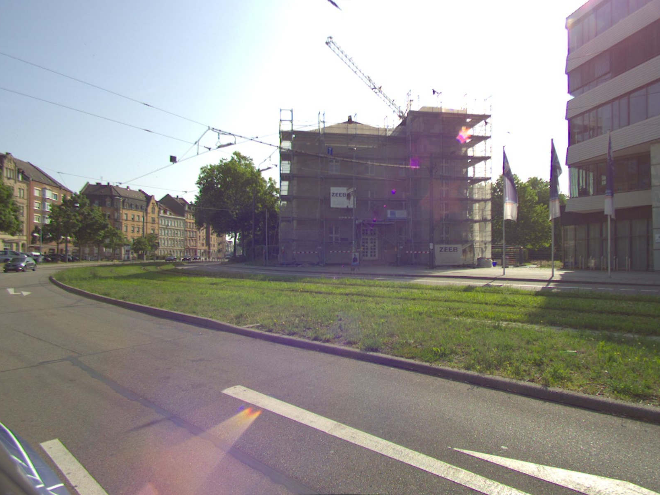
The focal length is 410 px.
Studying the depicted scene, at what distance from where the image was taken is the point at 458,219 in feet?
133

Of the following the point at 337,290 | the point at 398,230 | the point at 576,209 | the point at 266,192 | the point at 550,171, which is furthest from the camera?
the point at 266,192

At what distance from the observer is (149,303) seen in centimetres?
1191

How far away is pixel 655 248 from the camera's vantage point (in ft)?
85.3

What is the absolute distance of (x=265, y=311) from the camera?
9937 mm

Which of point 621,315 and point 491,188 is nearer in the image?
point 621,315

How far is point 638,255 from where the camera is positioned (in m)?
29.6

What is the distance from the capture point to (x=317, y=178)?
128ft

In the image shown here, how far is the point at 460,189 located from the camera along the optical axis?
40.7 m

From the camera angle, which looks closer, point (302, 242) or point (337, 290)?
point (337, 290)

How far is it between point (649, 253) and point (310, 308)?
96.9 ft

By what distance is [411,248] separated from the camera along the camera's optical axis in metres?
41.5

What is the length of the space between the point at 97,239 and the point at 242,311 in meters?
78.1

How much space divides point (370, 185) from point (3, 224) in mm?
40213

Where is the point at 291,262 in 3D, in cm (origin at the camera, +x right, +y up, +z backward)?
(-391, -147, -4165)

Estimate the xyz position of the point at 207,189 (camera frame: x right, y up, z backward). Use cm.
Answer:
(-1836, 844, -6265)

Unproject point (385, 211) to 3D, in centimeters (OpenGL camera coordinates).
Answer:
(562, 355, -4126)

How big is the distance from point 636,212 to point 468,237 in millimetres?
13514

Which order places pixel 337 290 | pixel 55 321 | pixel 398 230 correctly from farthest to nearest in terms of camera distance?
pixel 398 230
pixel 337 290
pixel 55 321

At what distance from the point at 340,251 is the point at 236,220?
27.0 m

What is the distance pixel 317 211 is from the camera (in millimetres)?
38808

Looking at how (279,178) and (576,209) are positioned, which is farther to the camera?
(279,178)

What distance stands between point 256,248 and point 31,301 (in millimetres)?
35359
